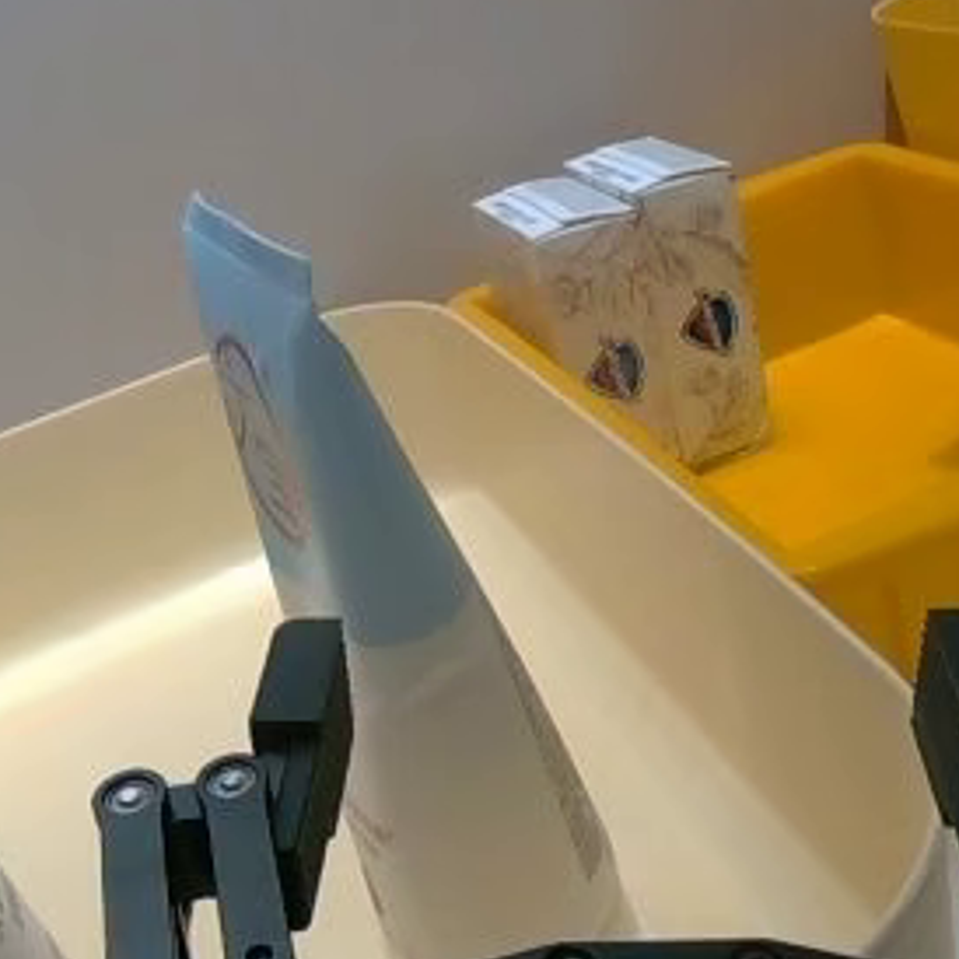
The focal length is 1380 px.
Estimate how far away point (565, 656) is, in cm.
39.2
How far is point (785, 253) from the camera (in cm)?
52.1
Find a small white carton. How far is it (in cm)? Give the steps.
Pixel: (705, 344)
Endpoints: (639, 141), (753, 442)
Span in the image = √((753 − 639)² + (442 − 141)²) = 322 px
Real span ≈ 10.7 cm
Distance = focal length × real span ÷ span in the image = 1380 × 10.7 ÷ 322 = 45.9 cm
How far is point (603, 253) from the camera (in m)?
0.422
